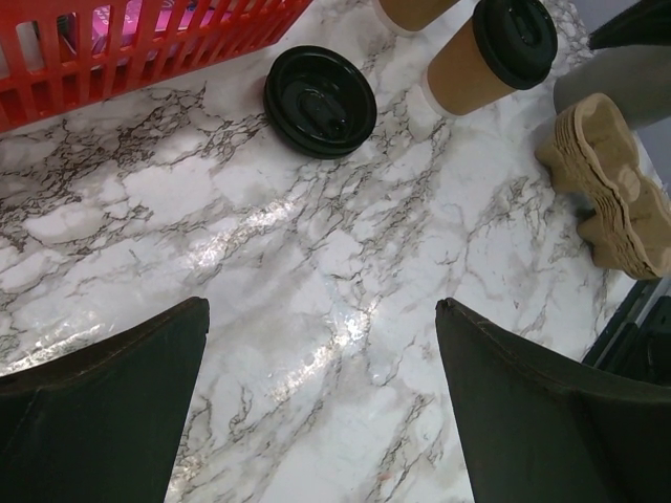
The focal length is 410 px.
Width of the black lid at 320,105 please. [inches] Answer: Looks like 3.5 inches.
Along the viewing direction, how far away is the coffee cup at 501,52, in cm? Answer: It's 33.1 centimeters away.
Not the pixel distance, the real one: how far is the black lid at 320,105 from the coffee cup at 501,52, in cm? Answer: Approximately 15.3 centimeters.
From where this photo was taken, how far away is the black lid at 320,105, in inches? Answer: Roughly 13.1 inches from the viewpoint.
